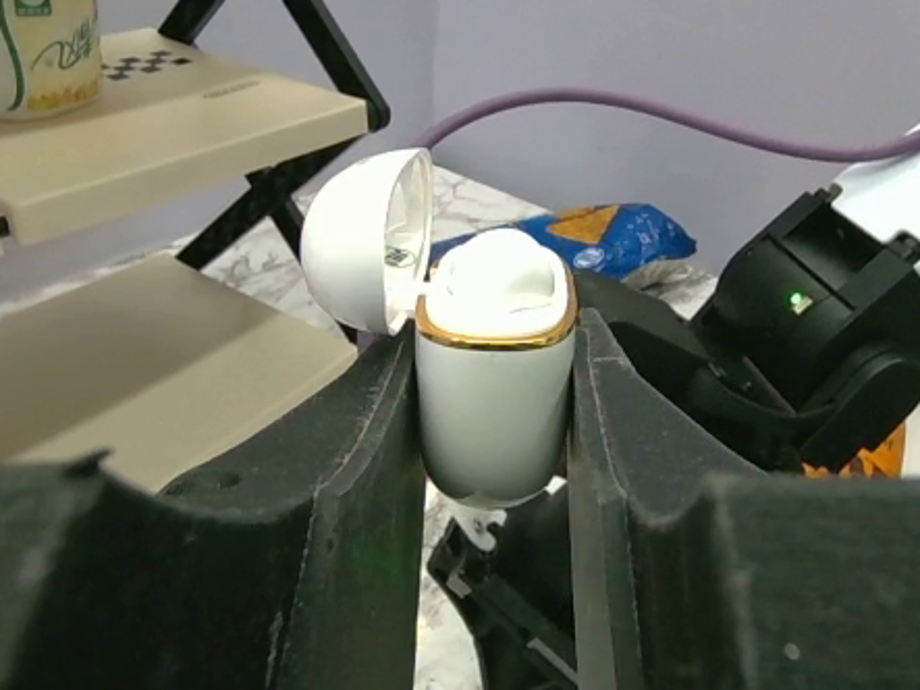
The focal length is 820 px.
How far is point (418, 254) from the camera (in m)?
0.139
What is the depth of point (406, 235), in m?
0.135
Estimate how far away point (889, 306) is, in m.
0.285
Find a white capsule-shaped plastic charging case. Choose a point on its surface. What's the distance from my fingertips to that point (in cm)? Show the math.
Where the fingertips would meet: at (502, 329), depth: about 14.9 cm
White capsule-shaped plastic charging case: at (493, 314), depth: about 10.7 cm
Ahead = object depth - fingertip depth = 10.7 - 14.9 = -4.2 cm
Right of the fingertips: about 0.1 cm
Down from the fingertips: about -0.7 cm
Total distance = sqrt(ahead^2 + right^2 + down^2) = sqrt((-4.2)^2 + 0.1^2 + (-0.7)^2) = 4.3 cm
